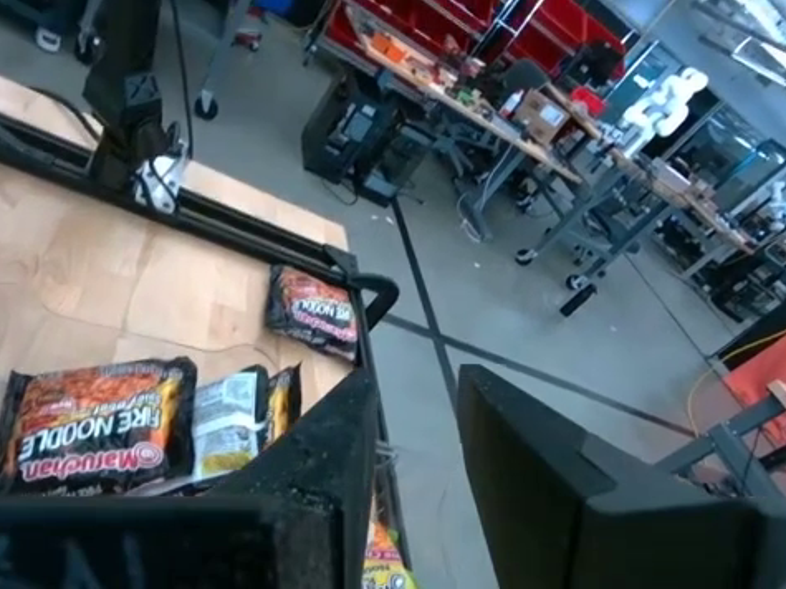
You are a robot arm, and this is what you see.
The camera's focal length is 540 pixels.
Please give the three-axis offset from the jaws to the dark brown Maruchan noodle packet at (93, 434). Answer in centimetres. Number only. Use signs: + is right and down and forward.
[-21.9, 18.9, 24.9]
